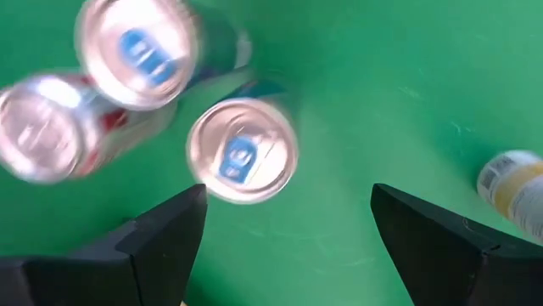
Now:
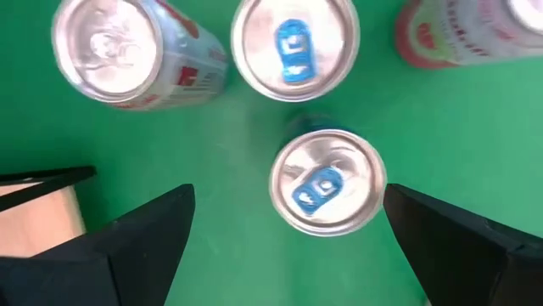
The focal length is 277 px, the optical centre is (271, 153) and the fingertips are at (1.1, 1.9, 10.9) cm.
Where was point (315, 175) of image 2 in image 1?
[229, 149]
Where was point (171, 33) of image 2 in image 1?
[77, 97]
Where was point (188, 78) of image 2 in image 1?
[118, 121]
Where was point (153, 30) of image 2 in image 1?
[55, 104]
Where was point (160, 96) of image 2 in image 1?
[100, 149]
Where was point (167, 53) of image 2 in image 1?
[78, 115]
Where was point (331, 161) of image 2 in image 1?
[236, 132]
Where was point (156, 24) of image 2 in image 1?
[54, 99]
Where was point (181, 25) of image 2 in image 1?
[83, 84]
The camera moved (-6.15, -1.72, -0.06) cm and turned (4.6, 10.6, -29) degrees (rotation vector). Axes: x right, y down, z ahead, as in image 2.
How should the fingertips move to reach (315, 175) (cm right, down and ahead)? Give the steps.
In image 1: (229, 149)
Lens distortion: small
Without the rotation = (229, 149) rotated by (-4.6, -10.6, 29) degrees = (179, 137)
Disparity in x = 179 − 315 = -136 px
Pixels from centre = 179 − 271 = -92 px
Depth = (focal length × move right − pixels from centre × move ahead) ÷ disparity = (277 × (-6.15) − (-92) × (-0.06)) ÷ (-136) = (-1703.55 − 5.52) ÷ (-136) = -1709.07 ÷ (-136) = 12.6 cm
Right of the camera = (x − centre x) × depth ÷ focal length = (315 − 271) × 12.6 ÷ 277 = 2.0 cm
Down from the camera = (y − centre y) × depth ÷ focal length = (175 − 153) × 12.6 ÷ 277 = 1.0 cm
Offset = (right, down, depth) − fingertips = (2.0, 1.0, 12.6) − (1.1, 1.9, 10.9) = (0.9, -0.9, 1.7) cm
If I closed now, would that point be between the fingertips? no
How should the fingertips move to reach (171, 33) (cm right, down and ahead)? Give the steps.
In image 1: (77, 97)
Lens distortion: small
Without the rotation = (77, 97) rotated by (-4.6, -10.6, 29) degrees = (54, 2)
Disparity in x = 54 − 171 = -117 px
Pixels from centre = 54 − 271 = -217 px
Depth = (focal length × move right − pixels from centre × move ahead) ÷ disparity = (277 × (-6.15) − (-217) × (-0.06)) ÷ (-117) = (-1703.55 − 13.02) ÷ (-117) = -1716.57 ÷ (-117) = 14.7 cm
Right of the camera = (x − centre x) × depth ÷ focal length = (171 − 271) × 14.7 ÷ 277 = -5.3 cm
Down from the camera = (y − centre y) × depth ÷ focal length = (33 − 153) × 14.7 ÷ 277 = -6.4 cm
Offset = (right, down, depth) − fingertips = (-5.3, -6.4, 14.7) − (1.1, 1.9, 10.9) = (-6.4, -8.3, 3.8) cm
If I closed now, would that point be between the fingertips? no
